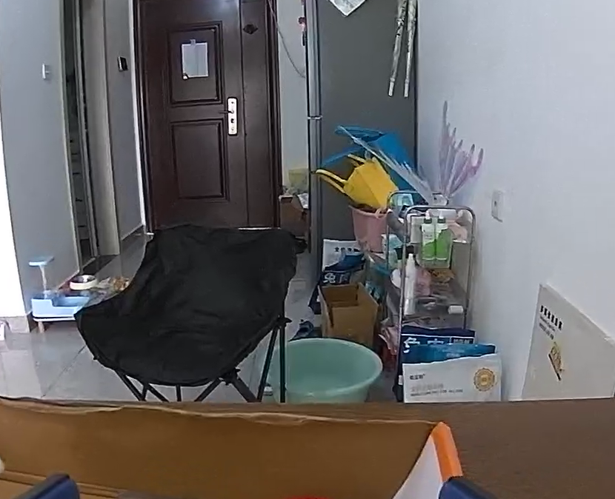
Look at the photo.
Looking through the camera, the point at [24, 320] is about 251 cm away.
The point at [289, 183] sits 451 cm from the camera.
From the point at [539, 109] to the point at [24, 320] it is 245 cm.
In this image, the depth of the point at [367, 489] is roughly 29 cm.
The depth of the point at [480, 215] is 182 cm.
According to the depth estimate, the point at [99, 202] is 376 cm from the camera.
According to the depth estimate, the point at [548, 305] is 126 cm from the camera.
